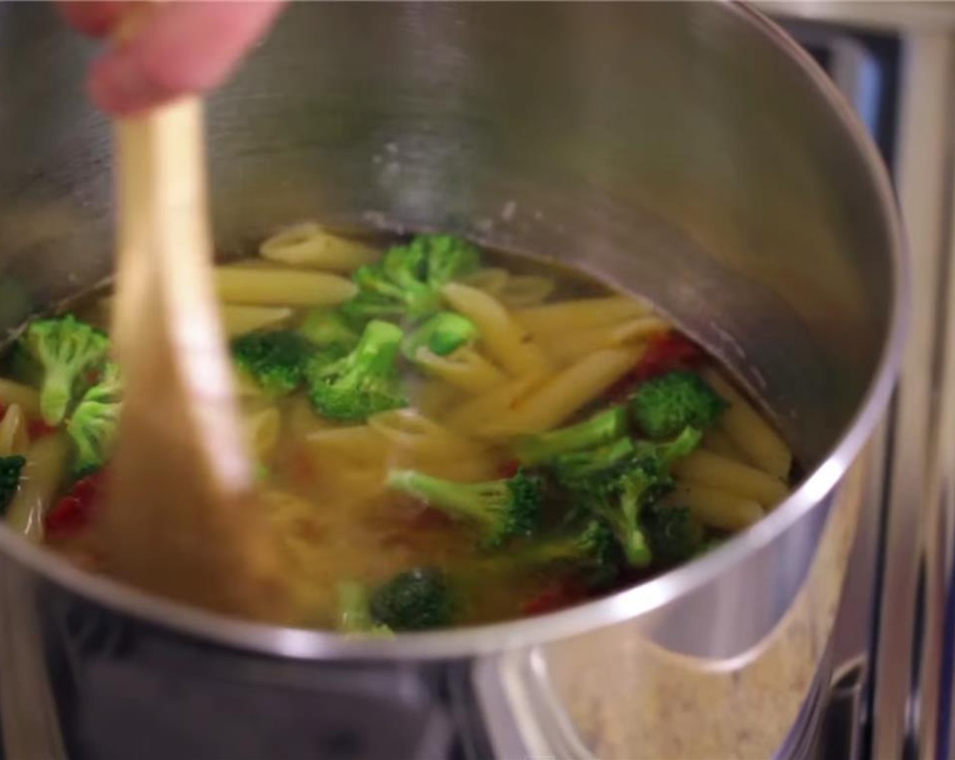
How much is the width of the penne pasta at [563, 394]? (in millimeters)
11 mm

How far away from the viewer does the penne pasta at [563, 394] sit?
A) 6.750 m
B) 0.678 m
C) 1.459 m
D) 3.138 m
B

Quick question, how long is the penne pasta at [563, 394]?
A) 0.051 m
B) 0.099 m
A

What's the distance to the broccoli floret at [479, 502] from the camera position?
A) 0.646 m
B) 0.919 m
A

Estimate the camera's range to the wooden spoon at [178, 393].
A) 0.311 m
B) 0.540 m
B

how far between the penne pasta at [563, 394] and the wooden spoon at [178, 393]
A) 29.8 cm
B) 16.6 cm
B

